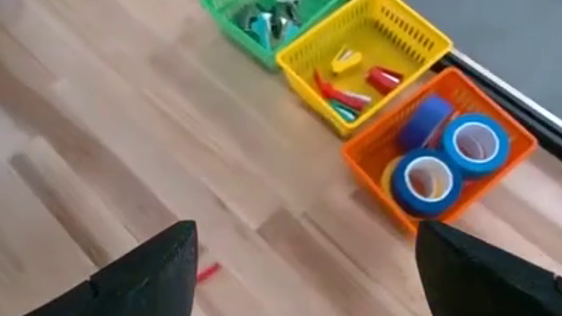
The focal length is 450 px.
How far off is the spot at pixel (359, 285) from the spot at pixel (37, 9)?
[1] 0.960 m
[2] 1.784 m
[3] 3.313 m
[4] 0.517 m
4

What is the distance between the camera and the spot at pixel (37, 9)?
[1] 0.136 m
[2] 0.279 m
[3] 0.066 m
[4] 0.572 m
4

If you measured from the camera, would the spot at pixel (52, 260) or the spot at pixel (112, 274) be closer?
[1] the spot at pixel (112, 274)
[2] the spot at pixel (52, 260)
1

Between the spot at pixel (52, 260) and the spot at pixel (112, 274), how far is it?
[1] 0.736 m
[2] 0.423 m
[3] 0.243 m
2

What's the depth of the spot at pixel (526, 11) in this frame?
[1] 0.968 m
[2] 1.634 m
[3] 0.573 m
2

